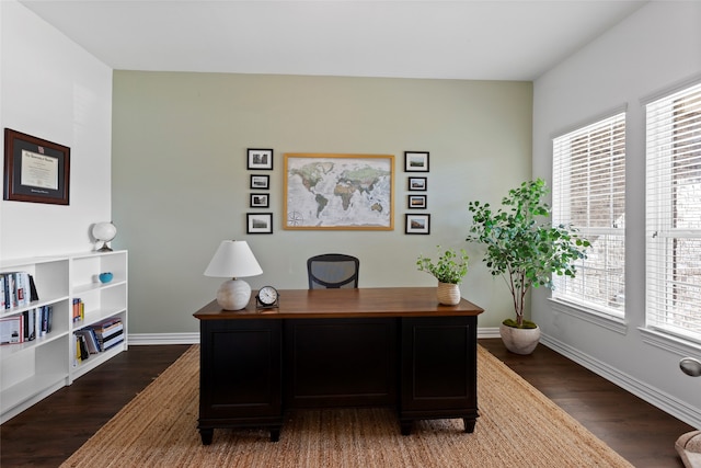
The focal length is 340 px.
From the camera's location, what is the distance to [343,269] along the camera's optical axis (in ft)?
9.57

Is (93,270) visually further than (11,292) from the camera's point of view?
Yes

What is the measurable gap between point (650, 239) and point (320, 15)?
2977 millimetres

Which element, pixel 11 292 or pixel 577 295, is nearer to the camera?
pixel 11 292

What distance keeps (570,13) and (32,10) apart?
413 centimetres

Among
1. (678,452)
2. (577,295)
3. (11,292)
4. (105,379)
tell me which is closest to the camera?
(678,452)

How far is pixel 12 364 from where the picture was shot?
246 cm

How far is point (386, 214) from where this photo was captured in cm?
378

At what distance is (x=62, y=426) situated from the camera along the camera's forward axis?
2146 millimetres

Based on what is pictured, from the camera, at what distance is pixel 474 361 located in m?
2.06

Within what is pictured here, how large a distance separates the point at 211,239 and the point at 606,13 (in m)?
3.99

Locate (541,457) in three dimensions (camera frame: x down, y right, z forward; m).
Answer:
(1.21, 1.04, 1.87)

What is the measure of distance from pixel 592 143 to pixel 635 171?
1.99ft

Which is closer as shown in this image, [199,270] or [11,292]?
[11,292]

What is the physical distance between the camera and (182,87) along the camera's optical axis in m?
3.63

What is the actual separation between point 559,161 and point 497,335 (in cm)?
199

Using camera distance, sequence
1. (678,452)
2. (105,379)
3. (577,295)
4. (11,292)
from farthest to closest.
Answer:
(577,295) → (105,379) → (11,292) → (678,452)

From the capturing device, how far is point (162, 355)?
3334 millimetres

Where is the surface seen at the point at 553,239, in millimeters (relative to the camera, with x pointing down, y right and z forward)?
(49, 1825, 3096)

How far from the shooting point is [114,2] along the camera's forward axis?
255 centimetres

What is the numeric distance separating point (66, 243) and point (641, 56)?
486 centimetres

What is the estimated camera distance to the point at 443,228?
383 centimetres

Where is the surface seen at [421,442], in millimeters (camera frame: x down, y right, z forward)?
(1208, 410, 2000)
